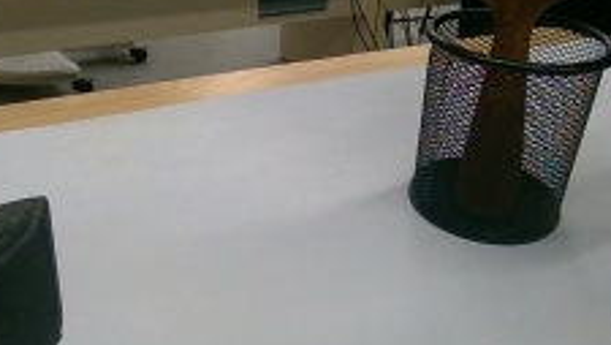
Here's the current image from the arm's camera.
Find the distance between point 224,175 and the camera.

About 351 mm

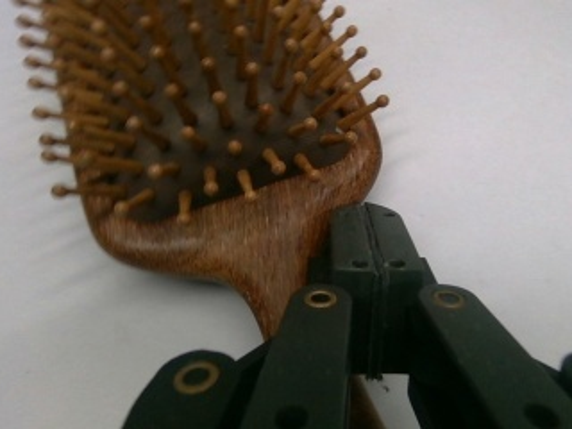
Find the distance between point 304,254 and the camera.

About 88 mm

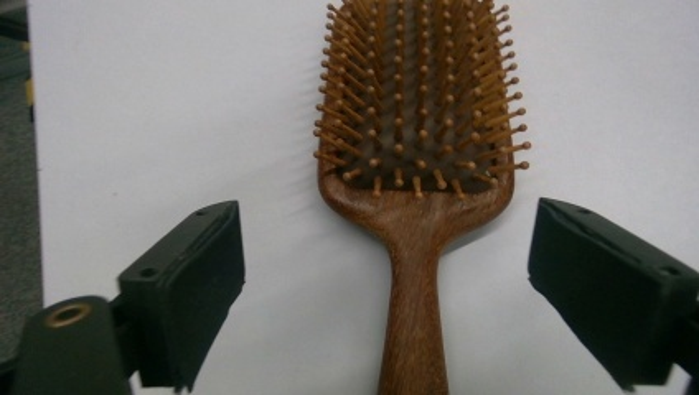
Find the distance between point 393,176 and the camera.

About 144 mm

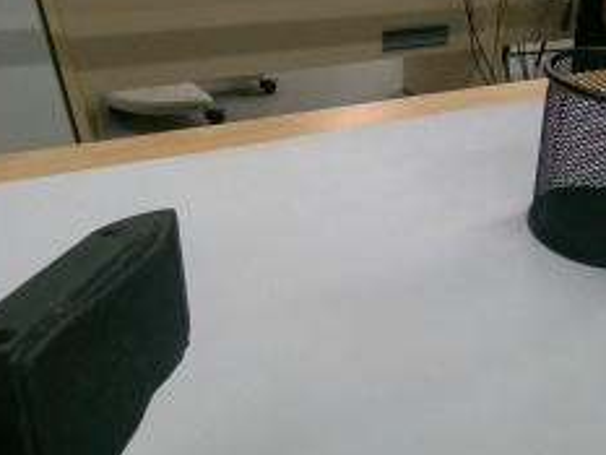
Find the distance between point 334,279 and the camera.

About 294 mm

